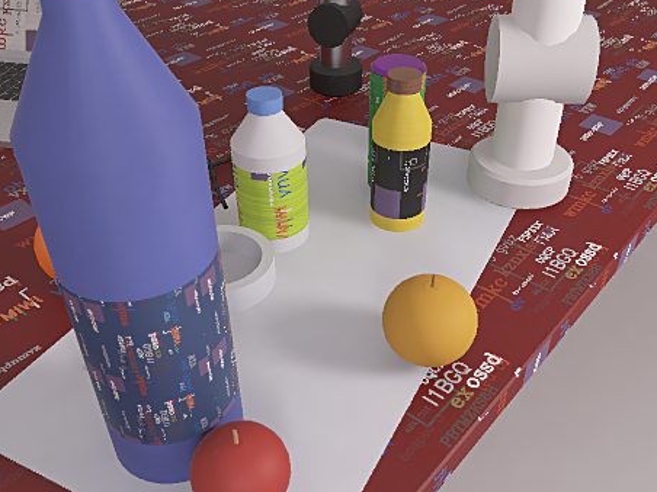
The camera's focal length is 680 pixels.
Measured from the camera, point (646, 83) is 0.926 m away.
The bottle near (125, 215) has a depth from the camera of 0.315 m.
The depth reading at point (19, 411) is 0.487 m.
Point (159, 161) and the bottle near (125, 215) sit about 0.030 m from each other.
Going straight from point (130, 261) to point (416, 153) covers 0.338 m.
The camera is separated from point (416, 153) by 0.605 m.
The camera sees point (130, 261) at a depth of 0.330 m.
